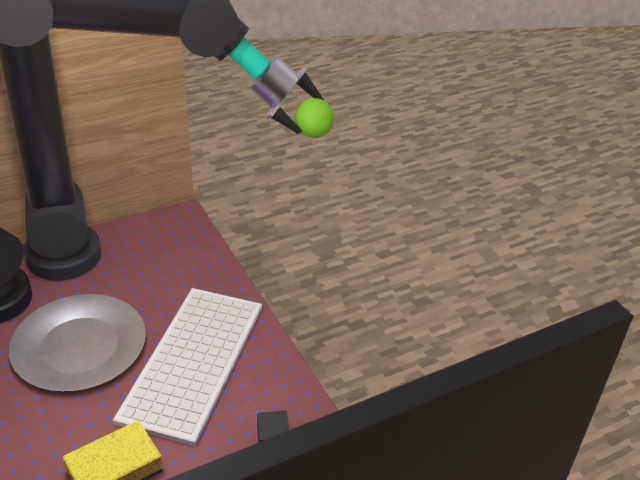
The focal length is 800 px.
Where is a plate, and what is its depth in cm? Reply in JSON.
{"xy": [77, 342], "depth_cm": 130.2}
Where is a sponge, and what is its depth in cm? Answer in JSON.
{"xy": [116, 457], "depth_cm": 109.7}
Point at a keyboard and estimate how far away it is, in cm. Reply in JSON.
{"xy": [190, 367], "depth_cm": 125.4}
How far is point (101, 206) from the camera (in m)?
1.587
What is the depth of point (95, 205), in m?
1.579
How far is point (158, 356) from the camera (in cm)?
126.9
